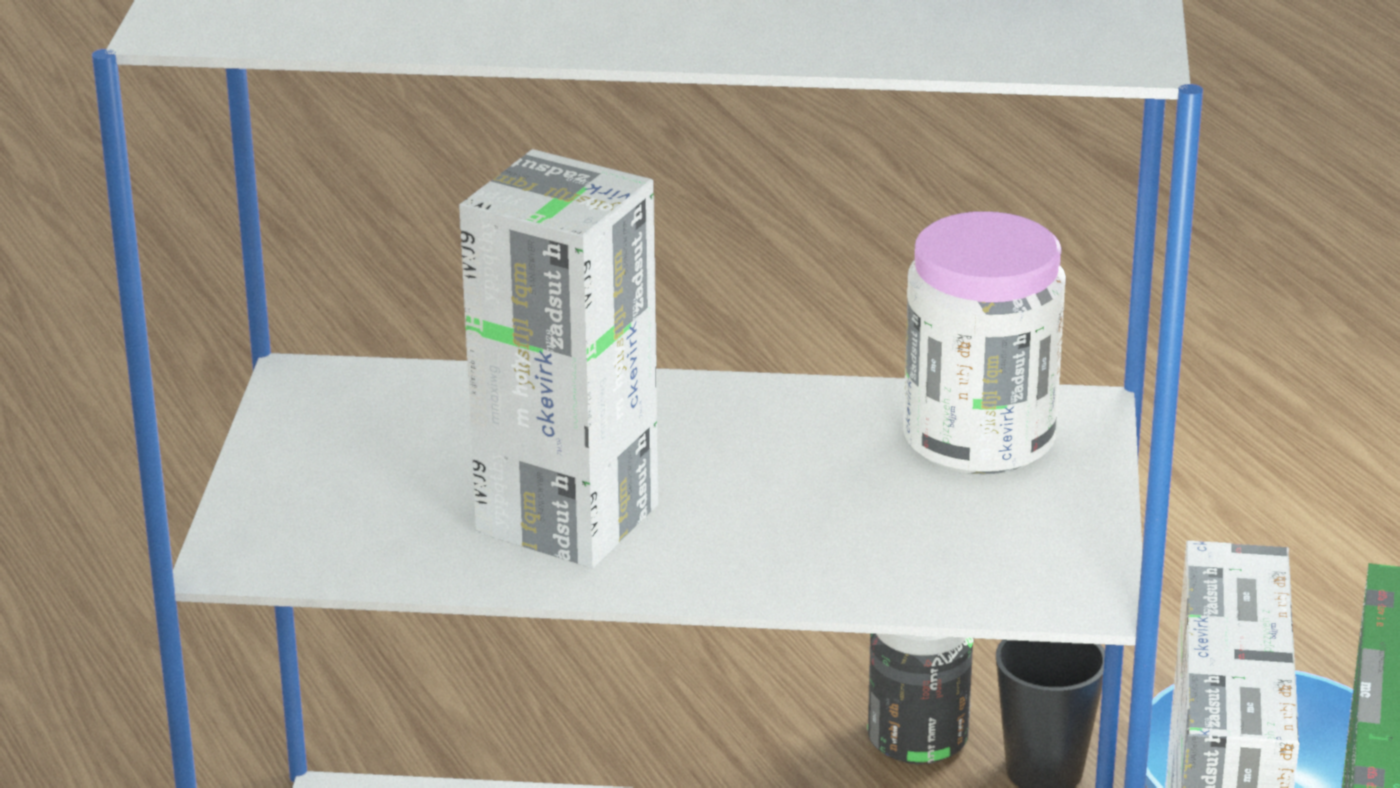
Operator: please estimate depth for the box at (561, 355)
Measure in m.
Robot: 1.64 m
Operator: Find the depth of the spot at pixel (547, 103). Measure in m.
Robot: 2.89 m
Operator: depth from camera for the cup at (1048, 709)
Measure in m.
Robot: 1.99 m
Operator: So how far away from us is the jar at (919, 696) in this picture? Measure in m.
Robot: 2.02 m
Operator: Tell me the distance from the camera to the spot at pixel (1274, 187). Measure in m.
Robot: 2.74 m
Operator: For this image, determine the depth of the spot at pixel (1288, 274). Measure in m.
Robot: 2.61 m
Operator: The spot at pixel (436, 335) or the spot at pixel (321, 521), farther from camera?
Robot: The spot at pixel (436, 335)
